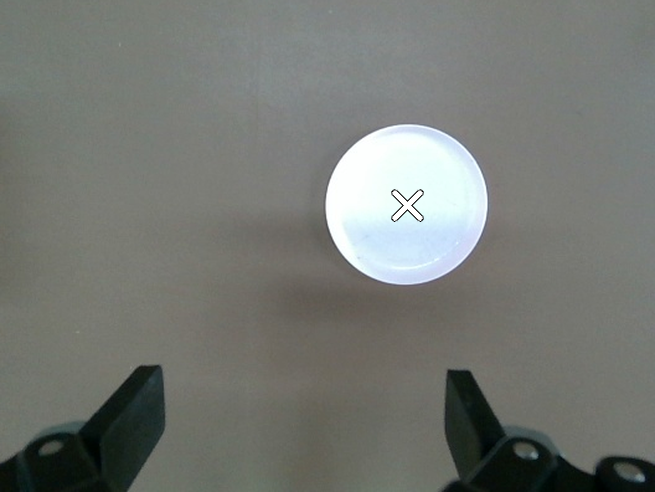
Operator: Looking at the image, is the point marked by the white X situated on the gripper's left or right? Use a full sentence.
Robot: The side of the gripper that the point marked by the white X is on is the right.
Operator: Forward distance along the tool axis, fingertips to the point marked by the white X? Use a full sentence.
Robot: The axial distance from the jaws to the point marked by the white X is 40.0 cm.
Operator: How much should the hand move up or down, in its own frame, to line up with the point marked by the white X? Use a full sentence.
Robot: The gripper's vertical error to the point marked by the white X, expressed in its own frame, is 1.4 cm up.
